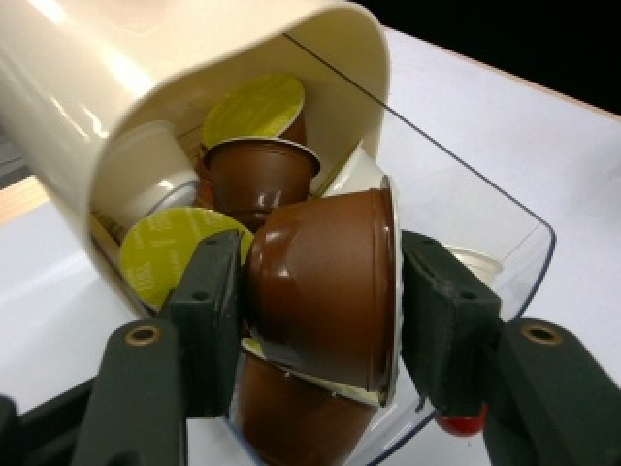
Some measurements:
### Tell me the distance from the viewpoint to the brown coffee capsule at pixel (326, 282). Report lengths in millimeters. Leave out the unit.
85

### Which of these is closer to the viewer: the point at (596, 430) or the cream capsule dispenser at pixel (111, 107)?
point at (596, 430)

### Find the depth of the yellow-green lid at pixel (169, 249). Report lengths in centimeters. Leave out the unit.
15.3

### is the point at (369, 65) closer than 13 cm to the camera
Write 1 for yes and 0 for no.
0

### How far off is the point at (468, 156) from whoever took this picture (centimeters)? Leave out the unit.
40.2

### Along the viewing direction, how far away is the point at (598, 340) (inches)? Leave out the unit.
11.2

